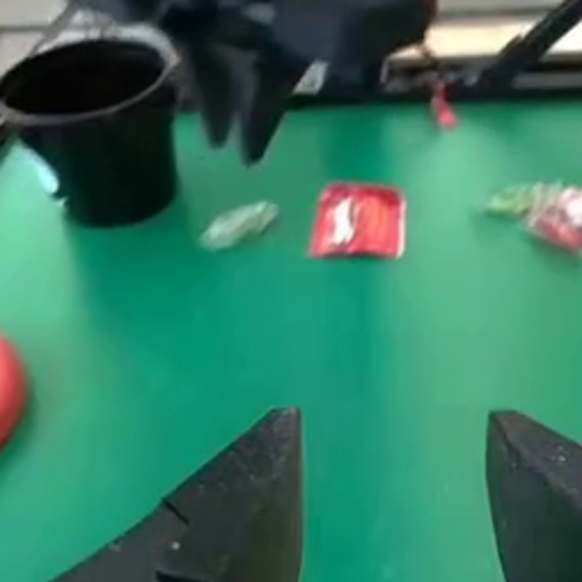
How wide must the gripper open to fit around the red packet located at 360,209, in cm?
around 7.4 cm
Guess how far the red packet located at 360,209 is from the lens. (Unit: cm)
around 62.0 cm
